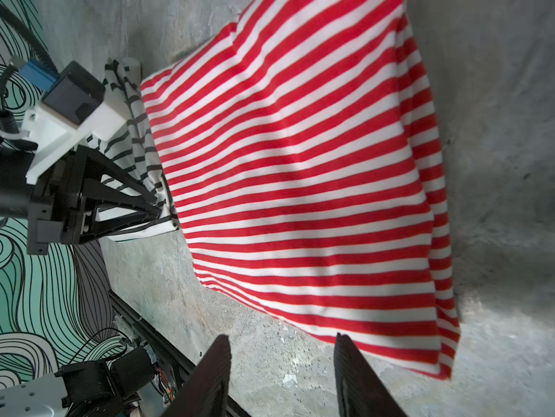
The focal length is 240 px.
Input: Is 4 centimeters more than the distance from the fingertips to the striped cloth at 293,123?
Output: No.
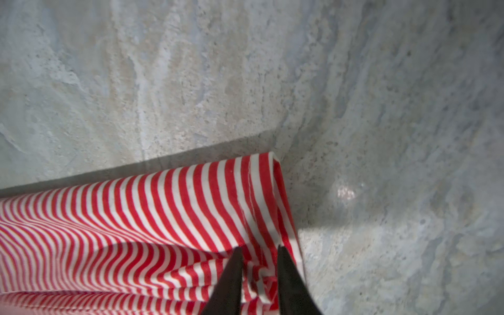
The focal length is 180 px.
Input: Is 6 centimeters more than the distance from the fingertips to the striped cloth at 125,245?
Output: No.
